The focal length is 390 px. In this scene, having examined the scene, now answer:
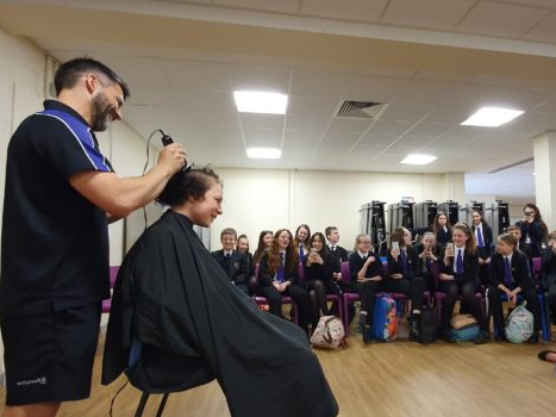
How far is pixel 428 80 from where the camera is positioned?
3.90 m

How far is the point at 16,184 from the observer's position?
120 centimetres

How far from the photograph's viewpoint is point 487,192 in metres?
11.2

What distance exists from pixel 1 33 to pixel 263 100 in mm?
2357

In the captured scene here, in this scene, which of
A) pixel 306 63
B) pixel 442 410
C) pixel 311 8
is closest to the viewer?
pixel 442 410

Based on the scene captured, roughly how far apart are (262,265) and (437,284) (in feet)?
6.69

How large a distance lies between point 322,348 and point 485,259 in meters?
2.22

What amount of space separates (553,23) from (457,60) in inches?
29.7

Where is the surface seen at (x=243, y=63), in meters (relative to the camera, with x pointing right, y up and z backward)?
(-0.29, 1.36, -3.82)

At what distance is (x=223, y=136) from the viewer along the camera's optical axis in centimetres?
620

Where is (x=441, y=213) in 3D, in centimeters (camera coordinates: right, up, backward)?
(243, -8, -545)

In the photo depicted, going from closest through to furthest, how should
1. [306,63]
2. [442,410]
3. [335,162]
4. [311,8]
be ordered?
[442,410] → [311,8] → [306,63] → [335,162]

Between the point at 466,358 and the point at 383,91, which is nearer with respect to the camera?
the point at 466,358

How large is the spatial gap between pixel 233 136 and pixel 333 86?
2.35 metres

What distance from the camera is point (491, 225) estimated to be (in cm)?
594

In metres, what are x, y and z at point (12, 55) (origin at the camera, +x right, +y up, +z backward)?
(-1.96, 1.15, -3.38)

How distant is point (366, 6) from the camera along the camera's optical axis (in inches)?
111

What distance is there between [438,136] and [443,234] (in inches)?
60.7

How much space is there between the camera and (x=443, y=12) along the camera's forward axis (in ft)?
9.23

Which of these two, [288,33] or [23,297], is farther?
[288,33]

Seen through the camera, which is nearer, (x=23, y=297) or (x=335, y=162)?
(x=23, y=297)

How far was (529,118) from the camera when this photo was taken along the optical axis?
4793 mm

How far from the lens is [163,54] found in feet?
12.2
